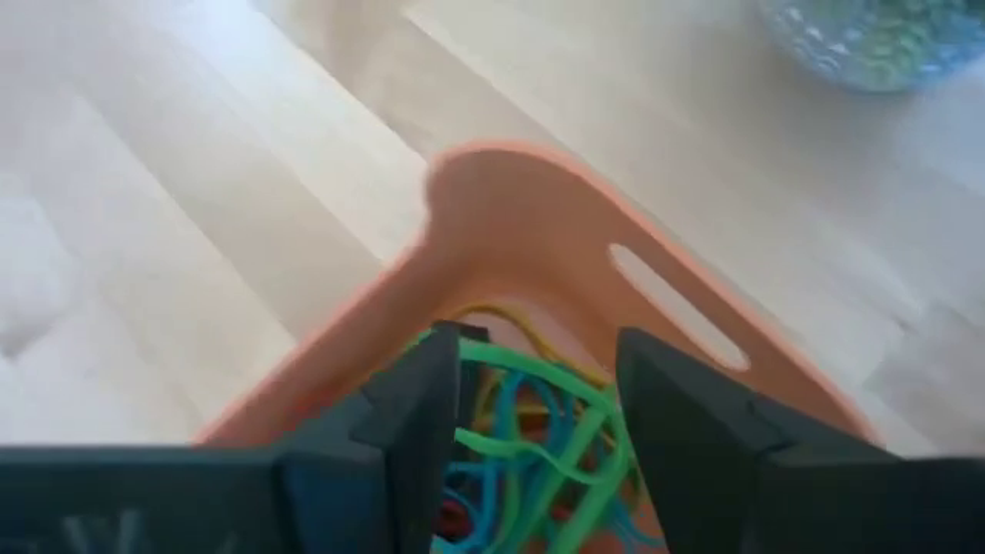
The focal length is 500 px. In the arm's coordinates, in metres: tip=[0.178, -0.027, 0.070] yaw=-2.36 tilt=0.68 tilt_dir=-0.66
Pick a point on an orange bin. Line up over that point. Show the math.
Orange bin: pixel (528, 223)
Going straight down, the gripper lands at: (543, 387)
Gap right in the picture ~ -0.002 m
Gap up in the picture ~ 0.049 m
Picture right, in the arm's axes = (cos(yaw), sin(yaw)) = (cos(-2.36), sin(-2.36)) = (-0.710, -0.704)
Picture up, in the arm's axes = (-sin(yaw), cos(yaw)) = (0.704, -0.710)
Move = gap right * picture right + gap up * picture up = -0.002 * (-0.710, -0.704) + 0.049 * (0.704, -0.710) = (0.036, -0.033) m
Target = tip + move = (0.178, -0.027) + (0.036, -0.033) = (0.214, -0.060) m
Length of the move = sqrt(0.036**2 + (-0.033)**2) = 0.049 m
Lined up before the move (within 0.02 m)? 0.049 >= 0.02, so no
